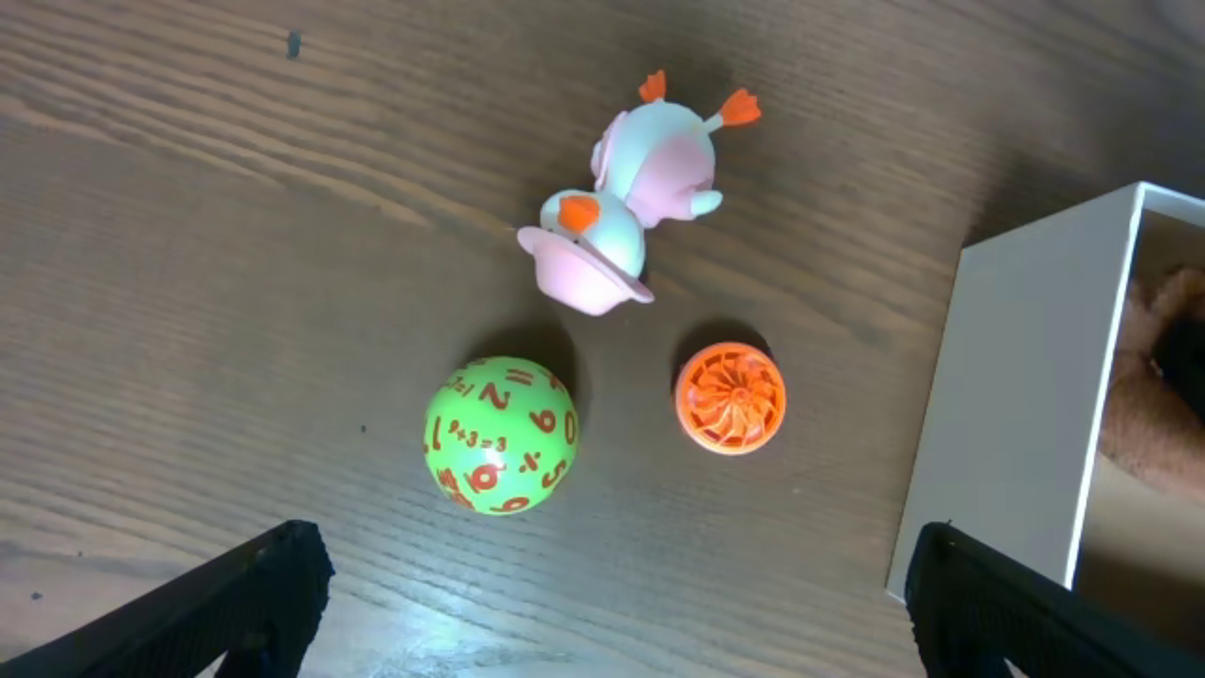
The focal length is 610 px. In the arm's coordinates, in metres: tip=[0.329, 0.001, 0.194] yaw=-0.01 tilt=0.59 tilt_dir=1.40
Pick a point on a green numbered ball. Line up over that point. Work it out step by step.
Green numbered ball: at (501, 437)
Going straight down, the gripper lands at: (563, 472)
Gap right in the image ≈ -0.024 m
Gap up in the image ≈ 0.015 m
Image right, in the arm's axes = (cos(yaw), sin(yaw)) = (cos(-0.01), sin(-0.01)) = (1.000, -0.010)
Image up, in the arm's axes = (-sin(yaw), cos(yaw)) = (0.010, 1.000)
Move = gap right × image right + gap up × image up = -0.024 × (1.000, -0.010) + 0.015 × (0.010, 1.000) = (-0.024, 0.015) m
Target = tip + move = (0.329, 0.001) + (-0.024, 0.015) = (0.305, 0.016) m
Length of the move = √((-0.024)² + 0.015²) = 0.028 m
Lined up before the move (within 0.02 m)? 0.028 ≥ 0.02, so no
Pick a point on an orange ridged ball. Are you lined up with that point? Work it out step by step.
Orange ridged ball: at (731, 394)
Going straight down, the gripper lands at: (563, 472)
Gap right in the image ≈ 0.077 m
Gap up in the image ≈ 0.033 m
Image right, in the arm's axes = (cos(yaw), sin(yaw)) = (cos(-0.01), sin(-0.01)) = (1.000, -0.010)
Image up, in the arm's axes = (-sin(yaw), cos(yaw)) = (0.010, 1.000)
Move = gap right × image right + gap up × image up = 0.077 × (1.000, -0.010) + 0.033 × (0.010, 1.000) = (0.077, 0.032) m
Target = tip + move = (0.329, 0.001) + (0.077, 0.032) = (0.406, 0.033) m
Length of the move = √(0.077² + 0.032²) = 0.083 m
Lined up (within 0.02 m)? 0.083 ≥ 0.02, so no
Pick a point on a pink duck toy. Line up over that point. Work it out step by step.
Pink duck toy: at (622, 208)
Going straight down, the gripper lands at: (563, 472)
Gap right in the image ≈ 0.024 m
Gap up in the image ≈ 0.112 m
Image right, in the arm's axes = (cos(yaw), sin(yaw)) = (cos(-0.01), sin(-0.01)) = (1.000, -0.010)
Image up, in the arm's axes = (-sin(yaw), cos(yaw)) = (0.010, 1.000)
Move = gap right × image right + gap up × image up = 0.024 × (1.000, -0.010) + 0.112 × (0.010, 1.000) = (0.025, 0.112) m
Target = tip + move = (0.329, 0.001) + (0.025, 0.112) = (0.354, 0.113) m
Length of the move = √(0.025² + 0.112²) = 0.115 m
Lined up before the move (within 0.02 m)? 0.115 ≥ 0.02, so no
